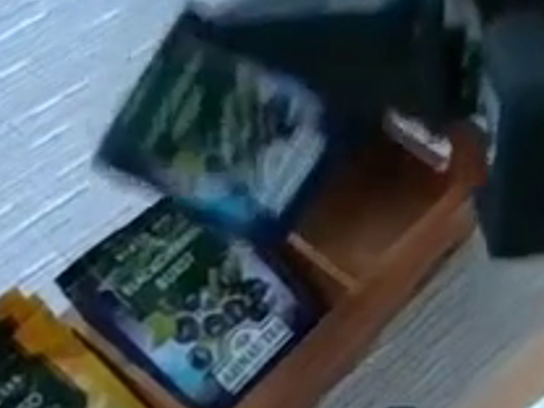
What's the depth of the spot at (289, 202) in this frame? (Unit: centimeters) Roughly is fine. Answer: 30cm
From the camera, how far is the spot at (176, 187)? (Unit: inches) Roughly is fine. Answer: 12in
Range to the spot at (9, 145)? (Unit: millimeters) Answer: 427mm
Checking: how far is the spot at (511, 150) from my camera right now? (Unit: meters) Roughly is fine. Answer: 0.21m
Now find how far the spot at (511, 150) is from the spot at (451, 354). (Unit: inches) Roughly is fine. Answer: 7in
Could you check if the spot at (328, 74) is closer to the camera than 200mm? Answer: no
